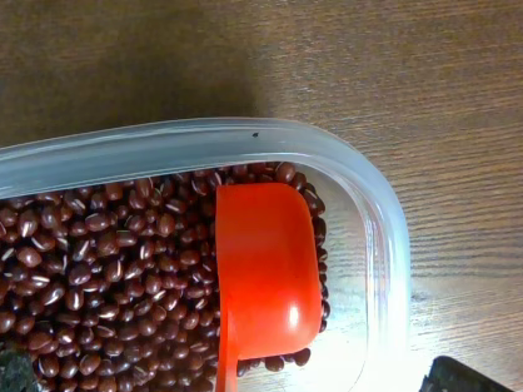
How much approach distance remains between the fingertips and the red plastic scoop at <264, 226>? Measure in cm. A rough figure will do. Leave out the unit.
4
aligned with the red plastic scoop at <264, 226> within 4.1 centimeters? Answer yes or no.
yes
